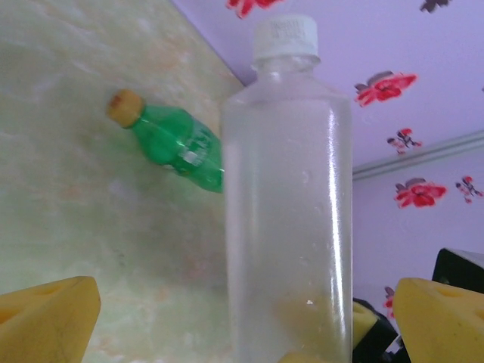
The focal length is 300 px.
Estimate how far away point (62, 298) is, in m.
0.08
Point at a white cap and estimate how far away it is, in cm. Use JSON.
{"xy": [290, 34], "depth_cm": 12.8}
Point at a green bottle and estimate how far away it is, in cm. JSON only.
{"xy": [175, 140], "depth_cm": 27.3}
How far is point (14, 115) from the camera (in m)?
0.21
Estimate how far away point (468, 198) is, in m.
0.70
